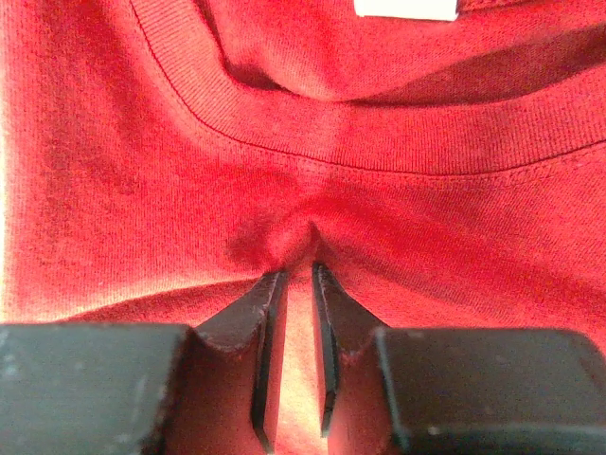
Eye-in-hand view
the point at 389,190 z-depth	4.5 inches.
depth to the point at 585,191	3.6 inches.
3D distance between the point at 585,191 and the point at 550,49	1.4 inches.
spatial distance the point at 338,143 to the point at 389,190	0.8 inches.
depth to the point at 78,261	5.3 inches.
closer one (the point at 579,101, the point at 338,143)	The point at 579,101.
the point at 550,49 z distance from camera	3.3 inches.
